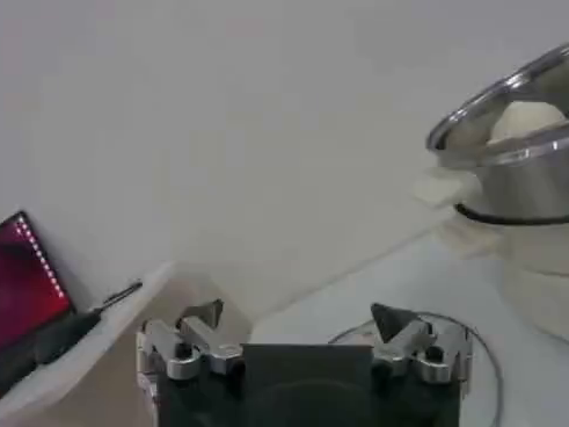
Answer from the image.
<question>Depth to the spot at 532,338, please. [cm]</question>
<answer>40.1 centimeters</answer>
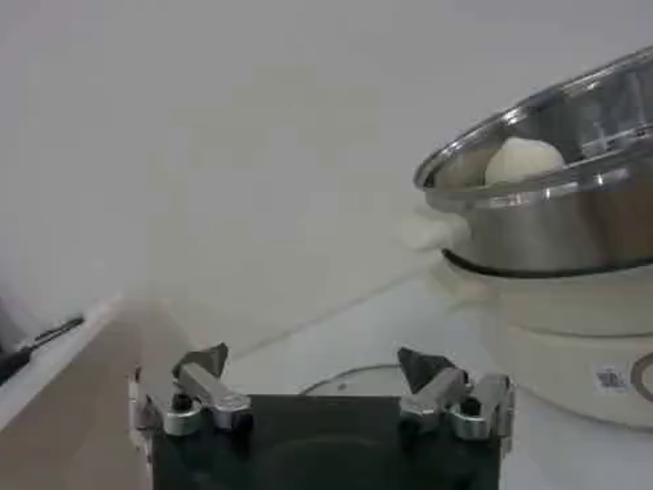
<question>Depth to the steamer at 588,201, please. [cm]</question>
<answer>26.9 centimeters</answer>
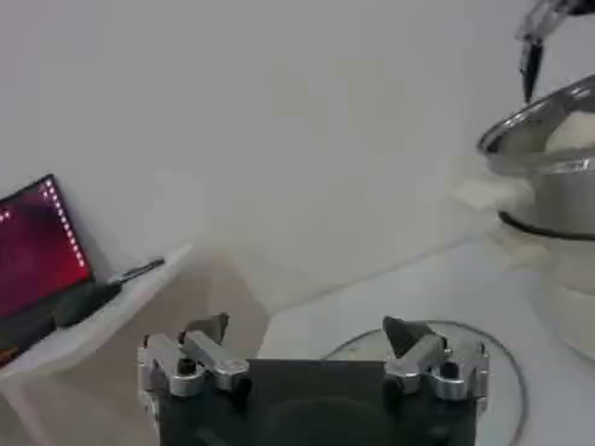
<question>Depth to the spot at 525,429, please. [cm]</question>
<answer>36.1 centimeters</answer>
